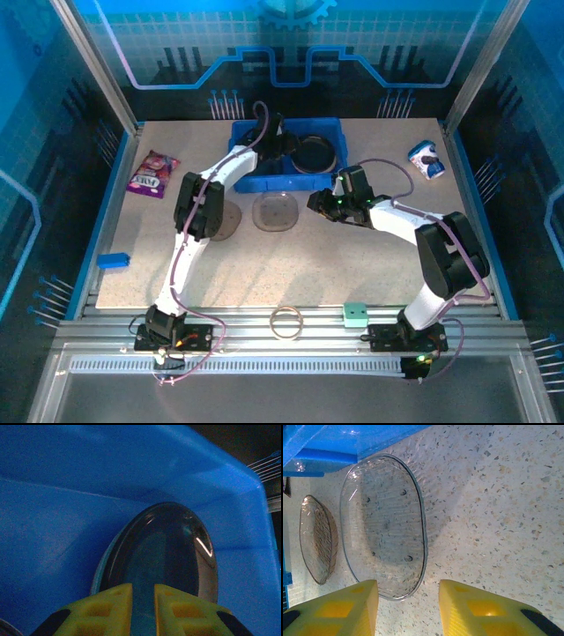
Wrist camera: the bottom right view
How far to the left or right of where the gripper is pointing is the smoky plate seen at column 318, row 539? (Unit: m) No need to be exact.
0.17 m left
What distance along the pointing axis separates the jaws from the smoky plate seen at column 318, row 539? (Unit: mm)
Roughly 244 mm
